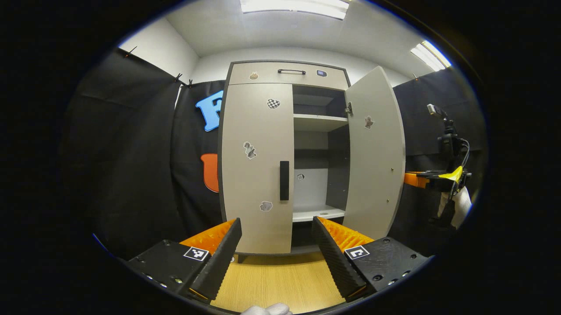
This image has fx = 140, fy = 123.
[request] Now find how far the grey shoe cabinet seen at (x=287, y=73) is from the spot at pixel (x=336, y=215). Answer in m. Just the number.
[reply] 0.686
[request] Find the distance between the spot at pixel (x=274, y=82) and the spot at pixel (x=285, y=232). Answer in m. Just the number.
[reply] 0.653
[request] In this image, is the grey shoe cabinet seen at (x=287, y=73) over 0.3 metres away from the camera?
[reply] yes
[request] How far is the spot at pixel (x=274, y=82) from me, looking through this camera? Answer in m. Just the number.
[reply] 0.455
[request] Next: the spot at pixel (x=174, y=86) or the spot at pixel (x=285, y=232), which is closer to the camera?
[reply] spot at pixel (x=285, y=232)
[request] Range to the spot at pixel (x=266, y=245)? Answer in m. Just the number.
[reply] 0.469
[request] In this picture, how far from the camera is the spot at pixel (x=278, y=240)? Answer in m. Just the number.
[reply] 0.472
